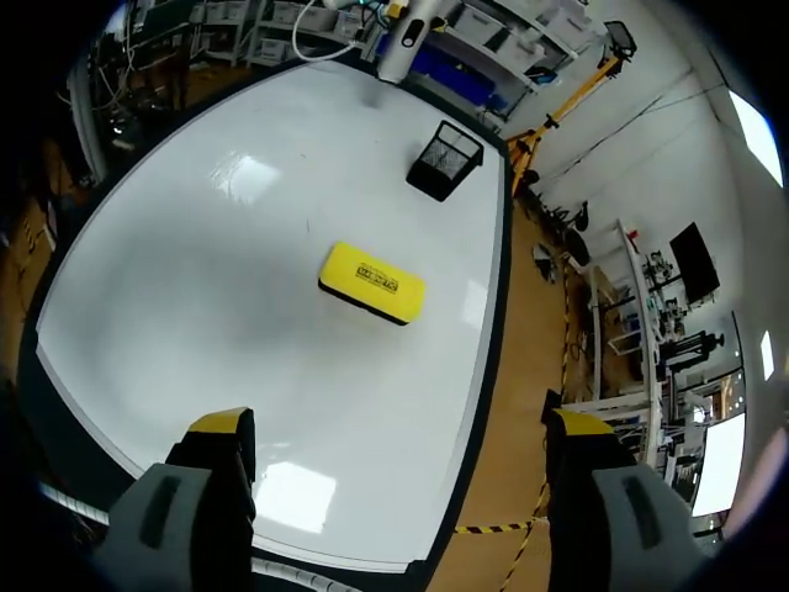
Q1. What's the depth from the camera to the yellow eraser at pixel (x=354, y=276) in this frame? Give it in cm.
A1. Roughly 25.4 cm.

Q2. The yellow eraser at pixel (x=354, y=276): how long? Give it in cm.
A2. I'd say 10.8 cm.

